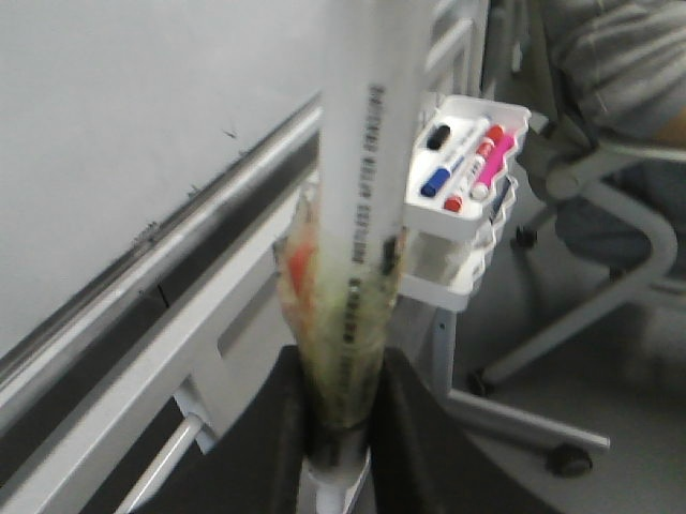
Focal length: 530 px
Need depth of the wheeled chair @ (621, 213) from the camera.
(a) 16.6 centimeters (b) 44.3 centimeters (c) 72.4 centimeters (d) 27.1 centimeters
(c)
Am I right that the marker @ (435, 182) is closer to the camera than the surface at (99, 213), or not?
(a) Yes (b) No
(b)
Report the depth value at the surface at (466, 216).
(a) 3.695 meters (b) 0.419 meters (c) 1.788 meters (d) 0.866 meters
(b)
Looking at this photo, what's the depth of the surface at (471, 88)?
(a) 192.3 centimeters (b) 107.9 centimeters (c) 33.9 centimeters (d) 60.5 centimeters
(d)
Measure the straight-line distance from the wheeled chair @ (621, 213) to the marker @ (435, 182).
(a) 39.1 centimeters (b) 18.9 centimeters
(a)
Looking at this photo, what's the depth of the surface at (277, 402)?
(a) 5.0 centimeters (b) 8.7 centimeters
(b)
